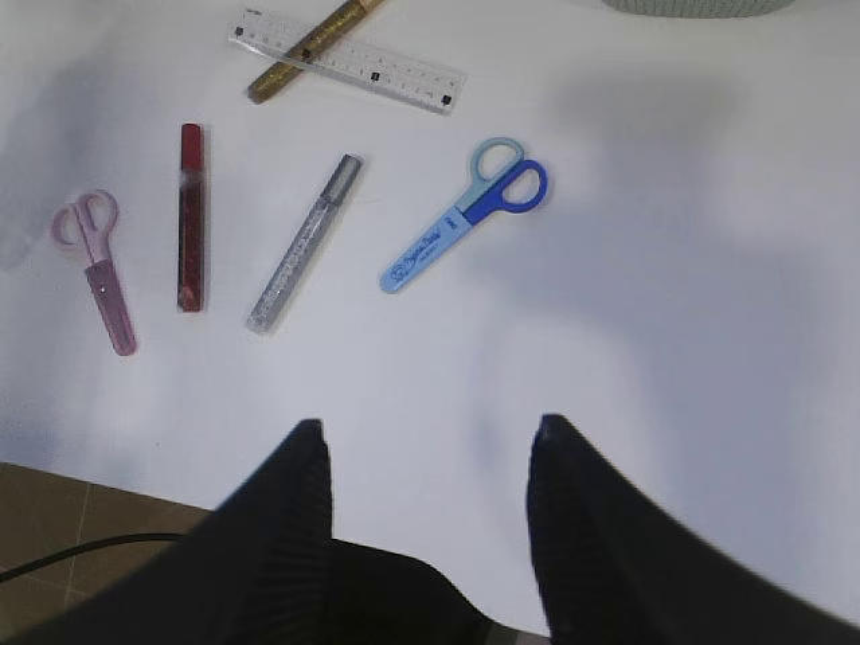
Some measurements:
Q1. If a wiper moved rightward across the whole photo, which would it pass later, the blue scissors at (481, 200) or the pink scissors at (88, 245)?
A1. the blue scissors

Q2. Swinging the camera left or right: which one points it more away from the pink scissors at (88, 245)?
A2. right

